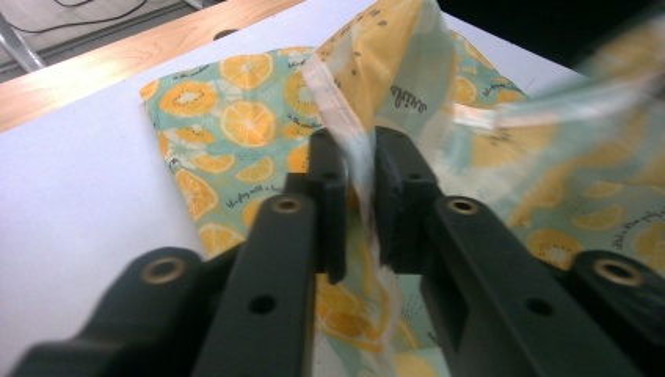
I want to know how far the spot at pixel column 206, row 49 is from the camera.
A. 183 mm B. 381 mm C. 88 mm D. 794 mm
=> B.
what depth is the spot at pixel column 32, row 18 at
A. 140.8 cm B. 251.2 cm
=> A.
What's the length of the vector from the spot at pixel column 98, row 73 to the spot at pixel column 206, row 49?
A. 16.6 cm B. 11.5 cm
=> B.
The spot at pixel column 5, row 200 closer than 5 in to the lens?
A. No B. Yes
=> A.
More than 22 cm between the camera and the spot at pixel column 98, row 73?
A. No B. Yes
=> B.
